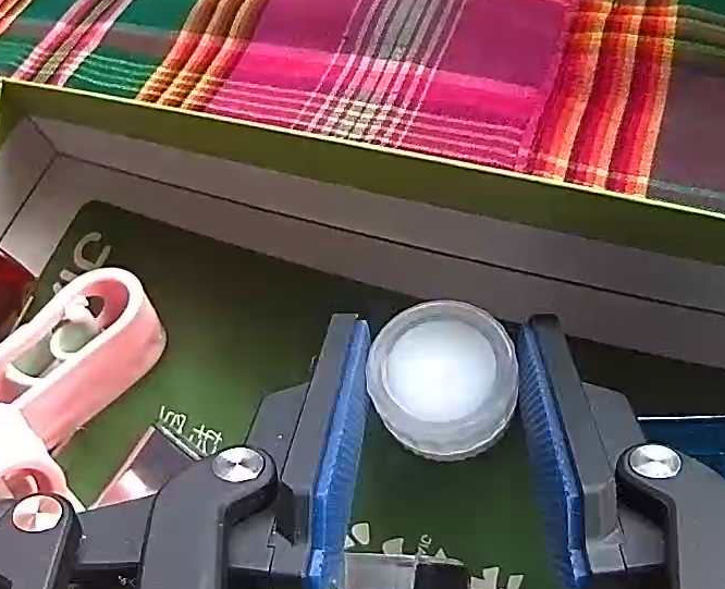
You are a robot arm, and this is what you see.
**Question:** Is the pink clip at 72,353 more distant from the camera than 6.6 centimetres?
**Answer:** Yep.

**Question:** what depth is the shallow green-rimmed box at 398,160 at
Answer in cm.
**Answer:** 12.4 centimetres.

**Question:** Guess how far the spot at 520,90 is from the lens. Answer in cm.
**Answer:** 16.9 centimetres.

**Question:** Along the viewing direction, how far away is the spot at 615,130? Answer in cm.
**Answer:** 15.7 centimetres.

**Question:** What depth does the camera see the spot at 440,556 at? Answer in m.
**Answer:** 0.121 metres.

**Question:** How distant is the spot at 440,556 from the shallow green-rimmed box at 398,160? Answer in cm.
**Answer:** 7.6 centimetres.

